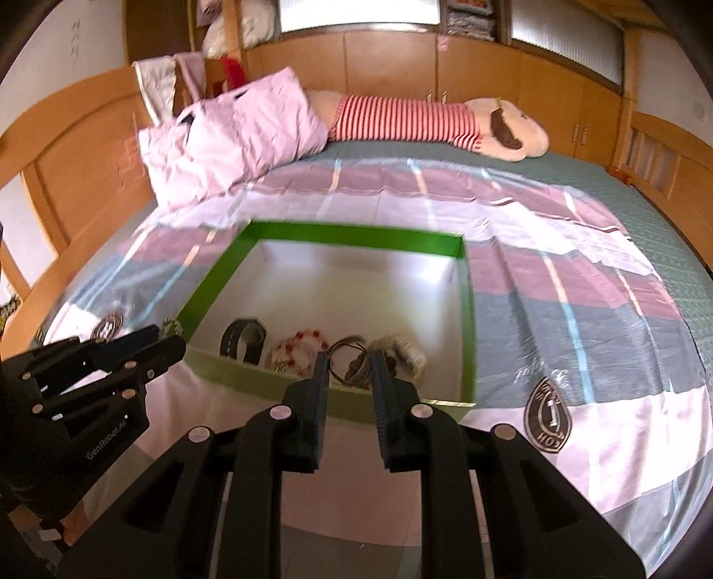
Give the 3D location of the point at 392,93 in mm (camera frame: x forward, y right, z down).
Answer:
(935, 173, -837)

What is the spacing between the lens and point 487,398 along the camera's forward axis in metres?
0.229

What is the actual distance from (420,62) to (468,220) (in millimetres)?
894

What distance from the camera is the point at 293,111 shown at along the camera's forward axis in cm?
66.2

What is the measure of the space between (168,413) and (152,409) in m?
0.028

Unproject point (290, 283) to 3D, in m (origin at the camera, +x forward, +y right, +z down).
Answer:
(0.359, -0.081, -0.009)

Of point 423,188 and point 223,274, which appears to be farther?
point 423,188

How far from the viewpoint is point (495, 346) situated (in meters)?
0.269

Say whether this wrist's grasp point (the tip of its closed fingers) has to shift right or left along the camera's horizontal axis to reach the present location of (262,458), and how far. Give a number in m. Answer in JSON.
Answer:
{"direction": "left", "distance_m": 0.024}

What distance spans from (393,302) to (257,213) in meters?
0.347

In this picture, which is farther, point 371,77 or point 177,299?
point 371,77

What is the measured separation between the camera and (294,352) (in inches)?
11.14

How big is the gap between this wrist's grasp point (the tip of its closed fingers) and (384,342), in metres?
0.126

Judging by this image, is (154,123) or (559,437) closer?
(559,437)

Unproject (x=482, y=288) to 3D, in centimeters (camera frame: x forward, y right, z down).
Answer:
(33.2, 17.2, -0.3)

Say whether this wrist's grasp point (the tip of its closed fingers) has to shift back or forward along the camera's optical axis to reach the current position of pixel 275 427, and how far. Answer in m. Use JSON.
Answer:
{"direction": "back", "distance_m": 0.059}

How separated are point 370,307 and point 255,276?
6.64 inches

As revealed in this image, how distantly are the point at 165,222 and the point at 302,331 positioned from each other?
48.6 centimetres

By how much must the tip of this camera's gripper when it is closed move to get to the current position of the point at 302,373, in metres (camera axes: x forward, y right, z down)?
(0.135, -0.051, 0.047)

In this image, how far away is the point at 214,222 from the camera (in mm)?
504

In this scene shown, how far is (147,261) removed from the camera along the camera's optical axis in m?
0.429

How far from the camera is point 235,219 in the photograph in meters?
0.501

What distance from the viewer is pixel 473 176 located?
0.590 metres

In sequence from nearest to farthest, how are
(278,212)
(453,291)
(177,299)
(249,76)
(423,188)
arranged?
(453,291)
(177,299)
(278,212)
(423,188)
(249,76)

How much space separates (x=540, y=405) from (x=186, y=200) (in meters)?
0.767

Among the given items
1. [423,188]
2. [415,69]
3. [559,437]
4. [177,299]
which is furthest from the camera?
[415,69]

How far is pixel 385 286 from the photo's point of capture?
0.344 metres
